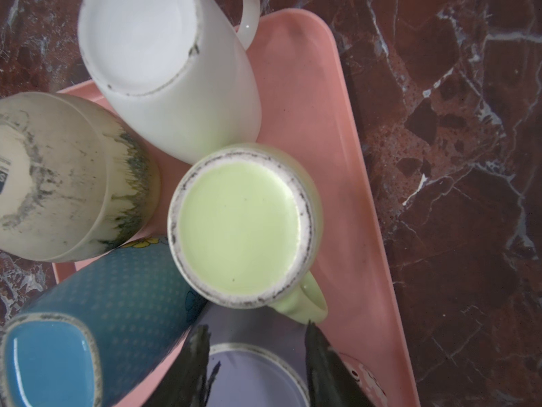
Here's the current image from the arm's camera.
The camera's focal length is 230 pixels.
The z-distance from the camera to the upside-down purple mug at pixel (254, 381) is 0.106 m.
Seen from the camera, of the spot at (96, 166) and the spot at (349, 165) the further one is the spot at (349, 165).
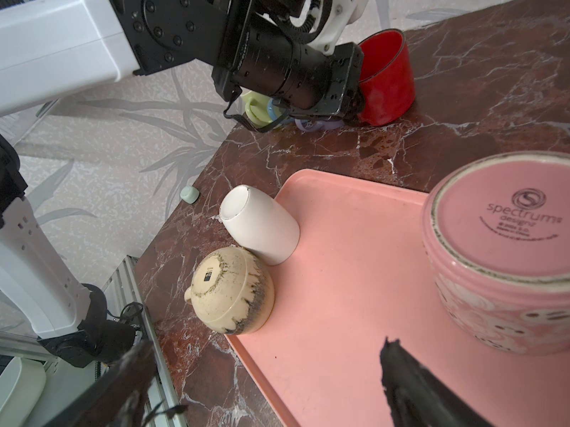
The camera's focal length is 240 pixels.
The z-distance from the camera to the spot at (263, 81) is 0.227 m.
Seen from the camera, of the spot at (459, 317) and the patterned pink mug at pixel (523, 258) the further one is the spot at (459, 317).
